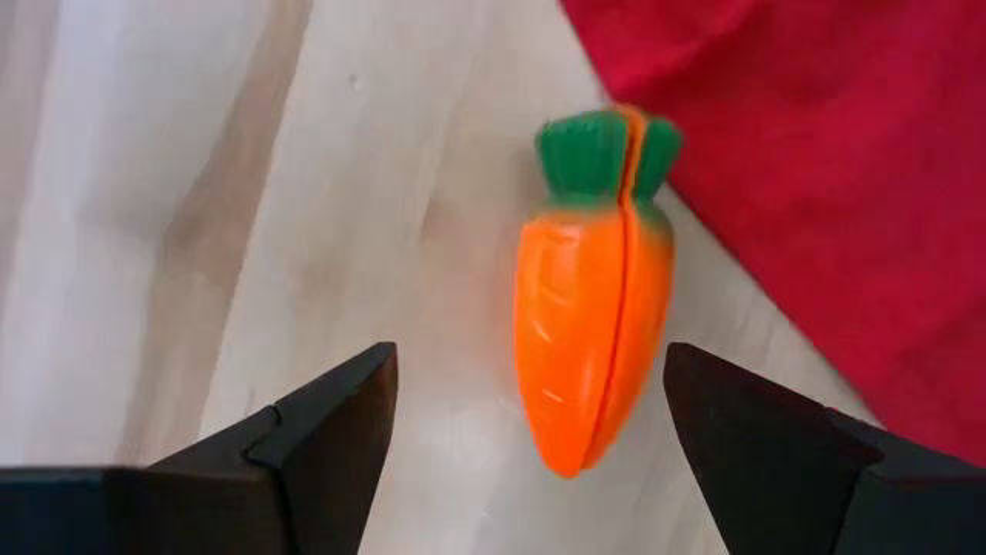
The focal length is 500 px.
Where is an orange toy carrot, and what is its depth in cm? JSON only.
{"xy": [596, 244], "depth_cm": 11.0}
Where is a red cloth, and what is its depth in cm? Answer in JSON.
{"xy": [820, 94], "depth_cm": 14.0}
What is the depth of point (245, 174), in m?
0.138
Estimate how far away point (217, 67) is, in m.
0.133
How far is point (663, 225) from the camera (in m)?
0.116
